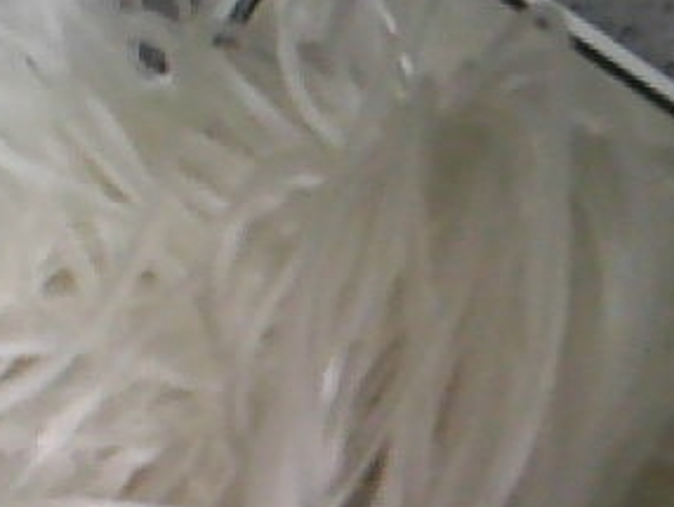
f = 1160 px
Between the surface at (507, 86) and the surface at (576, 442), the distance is 3 cm.
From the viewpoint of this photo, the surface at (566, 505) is 9 cm away.
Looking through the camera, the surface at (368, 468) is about 9 cm away.
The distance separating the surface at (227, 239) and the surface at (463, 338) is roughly 2 cm.
